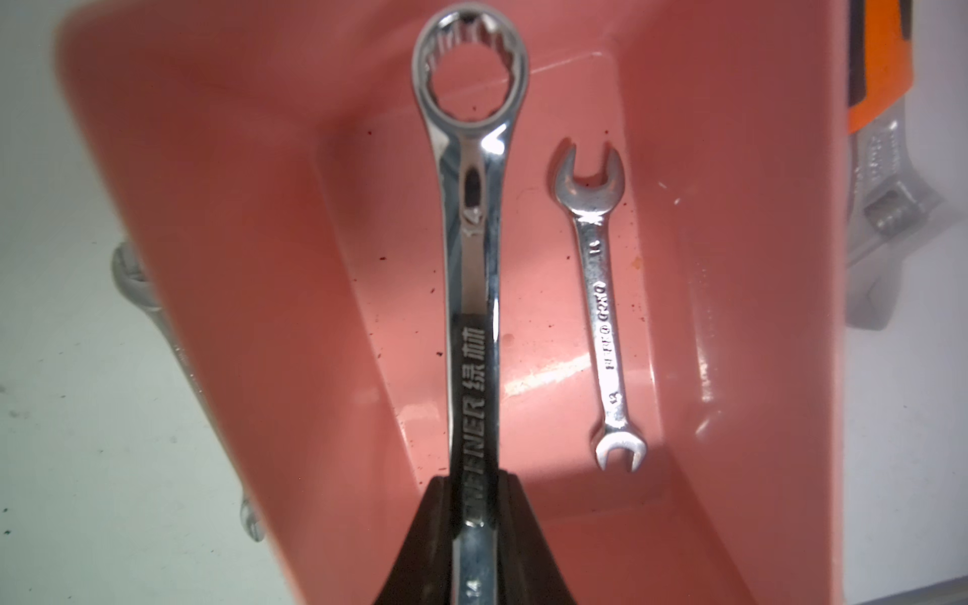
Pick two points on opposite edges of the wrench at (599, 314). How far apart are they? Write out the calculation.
Physical size ≈ 12.1 cm
Edges: (589, 187), (611, 450)
Size in the image = √((611 - 589)² + (450 - 187)²) = 264 px
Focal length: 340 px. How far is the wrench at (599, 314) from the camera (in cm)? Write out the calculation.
Distance from the camera = focal length × physical size / size in the image = 340 × 12.1 / 264 = 15.6 cm
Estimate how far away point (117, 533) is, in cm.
21.1
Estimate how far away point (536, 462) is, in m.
0.181
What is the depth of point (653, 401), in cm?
16.9
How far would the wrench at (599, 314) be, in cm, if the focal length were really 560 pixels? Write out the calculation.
Distance from the camera = focal length × physical size / size in the image = 560 × 12.1 / 264 = 25.7 cm
